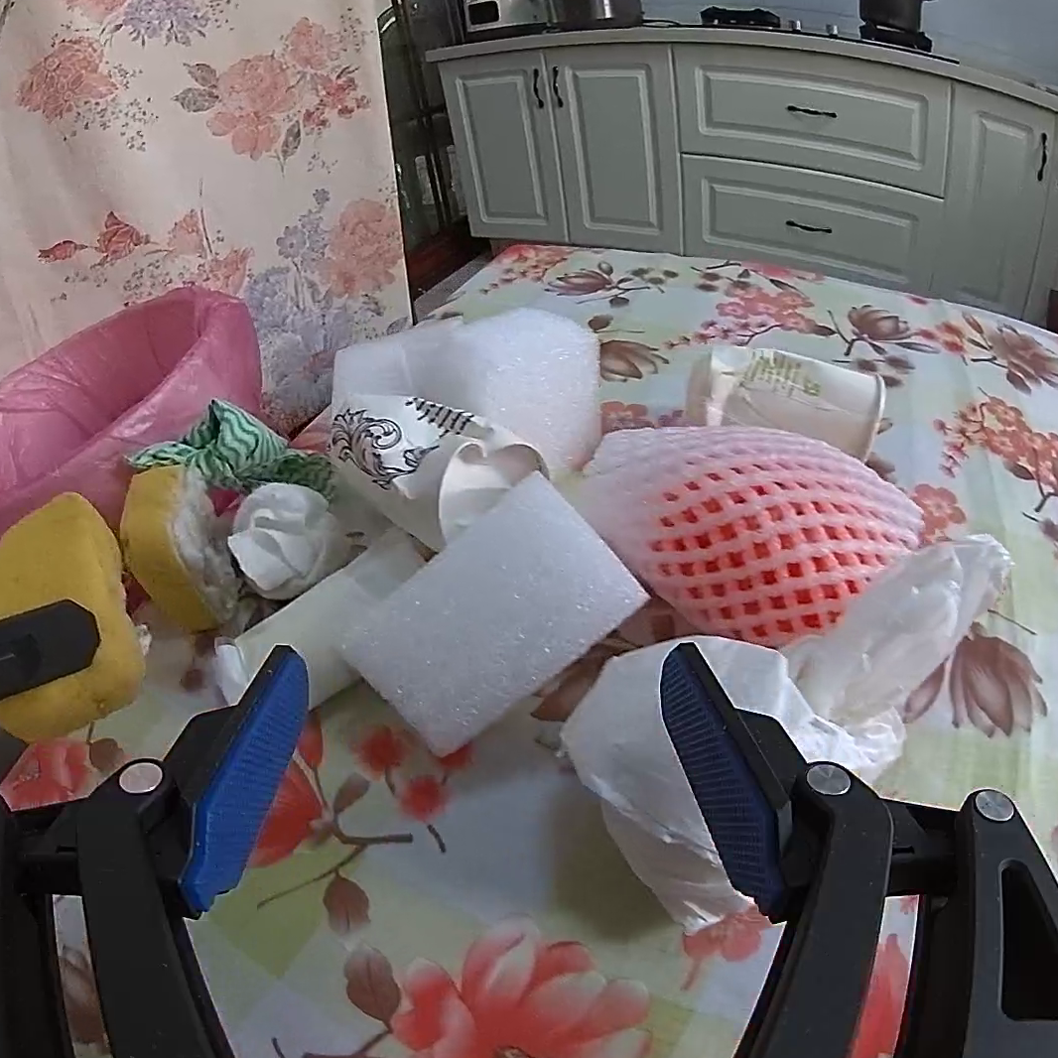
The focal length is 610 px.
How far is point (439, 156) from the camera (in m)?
2.035
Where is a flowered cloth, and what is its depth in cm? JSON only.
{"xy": [438, 948], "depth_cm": 14.9}
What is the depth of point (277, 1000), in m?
0.139
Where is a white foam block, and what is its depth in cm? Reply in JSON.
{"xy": [526, 590], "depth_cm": 17.8}
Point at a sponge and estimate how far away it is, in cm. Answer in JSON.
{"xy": [173, 540], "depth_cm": 21.6}
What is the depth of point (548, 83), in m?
1.471
